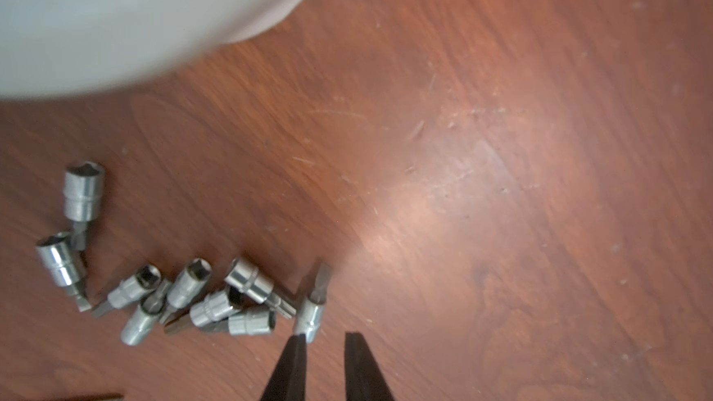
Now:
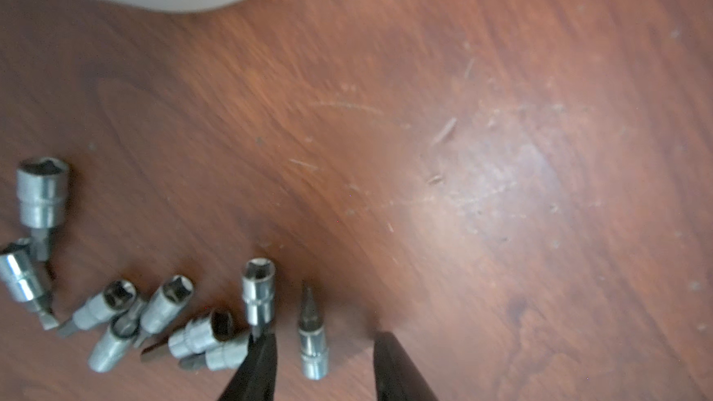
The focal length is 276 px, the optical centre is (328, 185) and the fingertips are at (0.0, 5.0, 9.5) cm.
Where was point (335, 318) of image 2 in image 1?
[332, 289]
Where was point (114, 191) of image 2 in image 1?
[142, 188]
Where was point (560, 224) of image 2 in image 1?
[509, 203]
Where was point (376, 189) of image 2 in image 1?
[363, 179]
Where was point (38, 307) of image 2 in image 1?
[76, 291]
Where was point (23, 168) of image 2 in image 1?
[69, 170]
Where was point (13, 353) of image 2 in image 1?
[46, 335]
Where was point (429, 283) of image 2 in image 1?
[408, 255]
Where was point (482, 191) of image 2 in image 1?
[447, 178]
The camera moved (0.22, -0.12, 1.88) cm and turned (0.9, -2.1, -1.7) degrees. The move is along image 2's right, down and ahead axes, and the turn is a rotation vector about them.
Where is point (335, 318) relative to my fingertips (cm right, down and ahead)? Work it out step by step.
Same point in image 1: (332, 289)
Lens distortion: small
With the camera's turn undone = (332, 289) rotated by (-0.9, 2.1, 1.7) degrees = (339, 294)
Parallax in y = 294 - 318 = -24 px
Pixels from centre = 294 - 185 = 109 px
Depth = (focal length * move down - pixels from centre * move ahead) / parallax = (276 * (-0.12) - 109 * 1.88) / (-24) = (-33.12 - 204.92) / (-24) = -238.04 / (-24) = 9.9 cm
Right of the camera ~ 0.3 cm
Down from the camera ~ 4.5 cm
Offset = (right, down, depth) - fingertips = (0.3, 4.5, 9.9) - (0.0, 5.0, 9.5) = (0.3, -0.5, 0.4) cm
Between the fingers? maybe
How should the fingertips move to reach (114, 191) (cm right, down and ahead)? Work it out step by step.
Same point in image 1: (142, 188)
Lens distortion: small
With the camera's turn undone = (142, 188) rotated by (-0.9, 2.1, 1.7) degrees = (156, 187)
Parallax in x = 156 - 114 = 42 px
Pixels from centre = 156 - 328 = -172 px
Depth = (focal length * move right - pixels from centre * move ahead) / parallax = (276 * 0.22 - (-172) * 1.88) / 42 = (60.72 - (-323.36)) / 42 = 384.08 / 42 = 9.1 cm
Right of the camera = (x - centre x) * depth / focal length = (114 - 328) * 9.1 / 276 = -7.1 cm
Down from the camera = (y - centre y) * depth / focal length = (191 - 185) * 9.1 / 276 = 0.2 cm
Offset = (right, down, depth) - fingertips = (-7.1, 0.2, 9.1) - (0.0, 5.0, 9.5) = (-7.1, -4.8, -0.4) cm
Between the fingers? no
